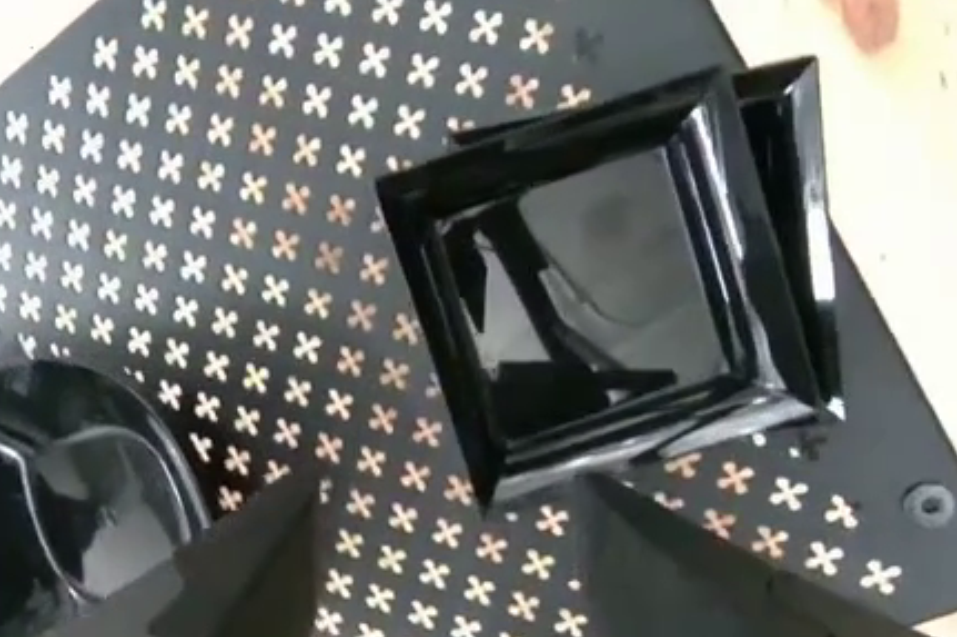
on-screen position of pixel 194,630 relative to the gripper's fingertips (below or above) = below
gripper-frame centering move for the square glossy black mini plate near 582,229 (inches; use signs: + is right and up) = (1.0, 1.4)
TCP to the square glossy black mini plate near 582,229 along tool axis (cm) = 4.5
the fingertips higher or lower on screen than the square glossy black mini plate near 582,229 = lower
